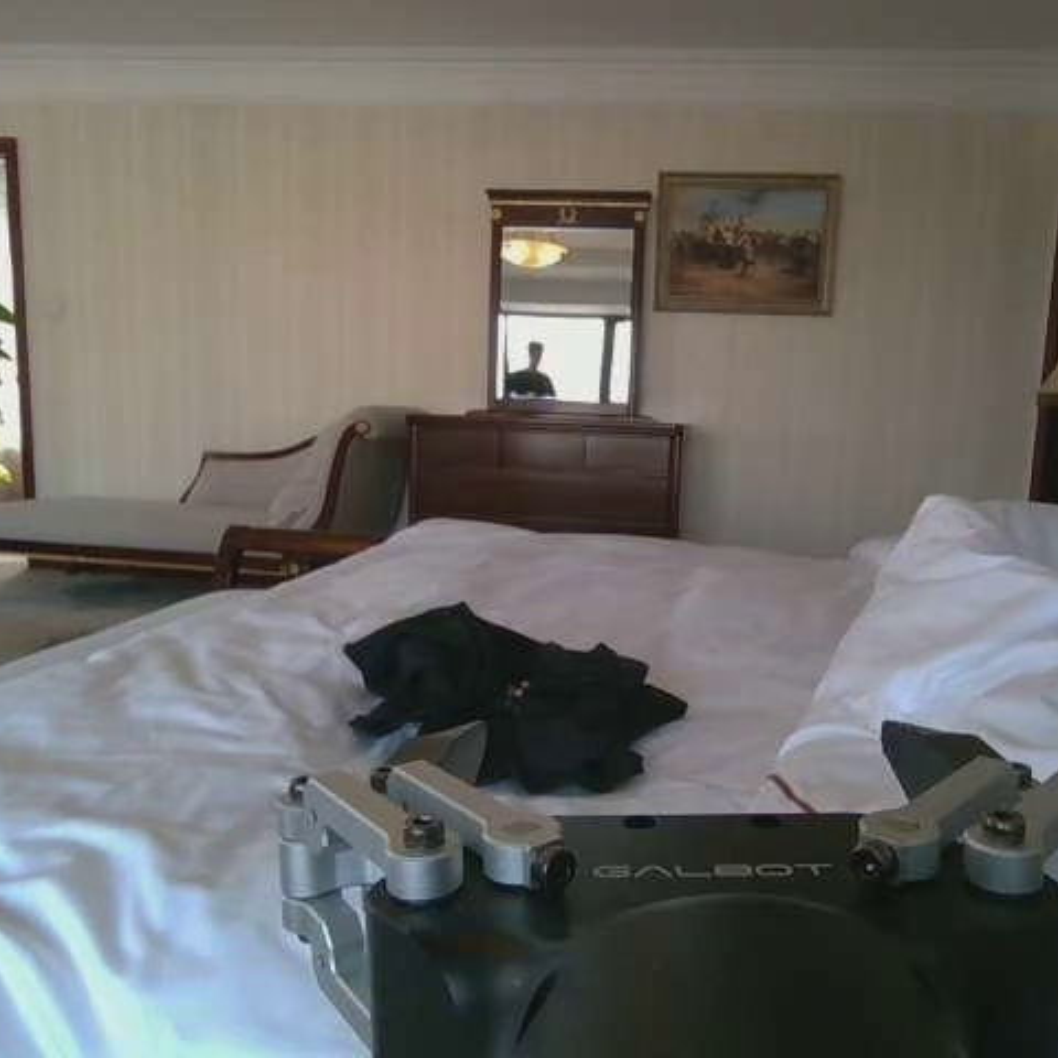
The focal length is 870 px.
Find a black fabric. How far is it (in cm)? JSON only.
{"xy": [563, 710], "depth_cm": 80.2}
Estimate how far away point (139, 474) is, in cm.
419.5
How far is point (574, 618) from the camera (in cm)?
124.2
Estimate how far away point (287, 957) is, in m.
0.481
